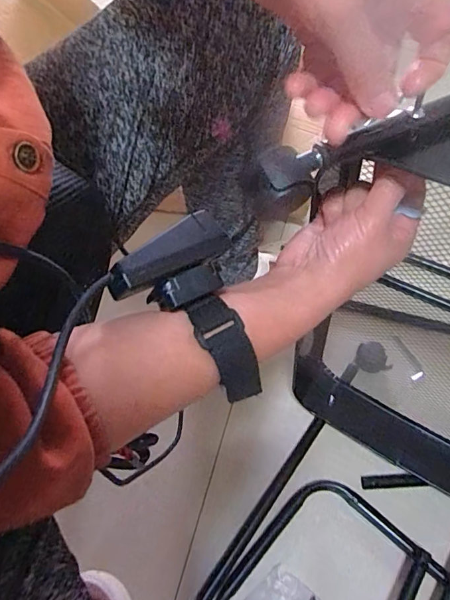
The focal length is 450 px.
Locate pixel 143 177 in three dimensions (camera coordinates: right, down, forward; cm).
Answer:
(-7.1, -10.8, 39.7)

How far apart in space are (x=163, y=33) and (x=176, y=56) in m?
0.02

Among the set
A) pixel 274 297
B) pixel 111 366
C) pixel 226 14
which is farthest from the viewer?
pixel 226 14

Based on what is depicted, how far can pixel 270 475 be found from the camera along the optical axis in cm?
55.0

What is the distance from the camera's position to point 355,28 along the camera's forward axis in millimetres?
193

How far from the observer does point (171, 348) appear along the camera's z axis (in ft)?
0.78

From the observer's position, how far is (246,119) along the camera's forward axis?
0.39 metres

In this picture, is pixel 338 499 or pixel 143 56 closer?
pixel 143 56

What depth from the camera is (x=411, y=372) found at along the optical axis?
0.61 metres

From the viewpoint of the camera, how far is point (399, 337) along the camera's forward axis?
25.17 inches

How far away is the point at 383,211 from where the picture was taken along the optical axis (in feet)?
0.87

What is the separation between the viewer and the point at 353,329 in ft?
2.11

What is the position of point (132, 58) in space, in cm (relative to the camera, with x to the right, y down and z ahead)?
(-7.1, -18.7, 35.1)

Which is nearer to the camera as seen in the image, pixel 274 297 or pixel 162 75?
pixel 274 297

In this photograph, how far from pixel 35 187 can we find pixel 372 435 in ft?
1.60

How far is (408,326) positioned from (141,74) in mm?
497

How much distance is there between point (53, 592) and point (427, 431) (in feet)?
1.56

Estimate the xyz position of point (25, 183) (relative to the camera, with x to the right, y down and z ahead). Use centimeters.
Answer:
(-8.8, -5.2, 20.2)

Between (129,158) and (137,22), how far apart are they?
10.1 cm

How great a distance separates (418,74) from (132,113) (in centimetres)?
22.6

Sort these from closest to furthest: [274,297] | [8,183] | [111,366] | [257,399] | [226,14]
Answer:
[8,183] → [111,366] → [274,297] → [226,14] → [257,399]

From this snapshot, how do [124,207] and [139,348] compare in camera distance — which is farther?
[124,207]

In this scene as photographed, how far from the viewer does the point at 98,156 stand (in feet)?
1.23
